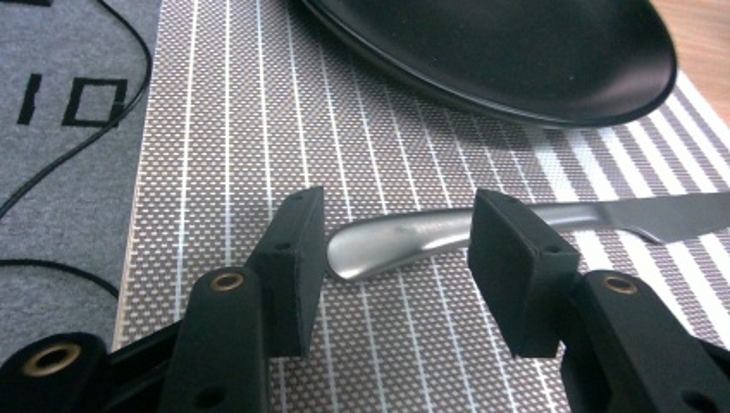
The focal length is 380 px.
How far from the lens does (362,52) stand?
5.41 inches

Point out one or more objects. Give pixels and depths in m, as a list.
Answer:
- table knife (441, 231): 0.131 m
- striped placemat (260, 129): 0.134 m

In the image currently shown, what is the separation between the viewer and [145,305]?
0.097m

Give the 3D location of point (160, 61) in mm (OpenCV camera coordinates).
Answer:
(-77, -55, 139)

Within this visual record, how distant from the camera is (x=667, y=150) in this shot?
192 mm

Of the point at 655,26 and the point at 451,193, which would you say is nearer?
the point at 451,193

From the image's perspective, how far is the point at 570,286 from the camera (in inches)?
2.78

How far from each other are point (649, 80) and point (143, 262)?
21.9 cm

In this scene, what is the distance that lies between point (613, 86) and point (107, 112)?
2.886 ft

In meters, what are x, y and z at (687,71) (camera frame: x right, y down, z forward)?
(0.213, -0.090, 0.245)

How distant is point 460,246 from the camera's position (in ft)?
0.422

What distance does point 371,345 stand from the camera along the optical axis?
106 millimetres

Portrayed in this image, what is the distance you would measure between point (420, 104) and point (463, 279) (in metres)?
0.079

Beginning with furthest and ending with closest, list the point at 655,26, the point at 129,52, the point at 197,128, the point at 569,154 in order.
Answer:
the point at 129,52
the point at 655,26
the point at 569,154
the point at 197,128

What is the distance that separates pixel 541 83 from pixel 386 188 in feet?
0.334

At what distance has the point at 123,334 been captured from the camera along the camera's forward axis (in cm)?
9.2

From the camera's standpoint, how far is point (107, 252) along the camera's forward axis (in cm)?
63.4

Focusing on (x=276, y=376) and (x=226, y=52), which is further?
(x=226, y=52)
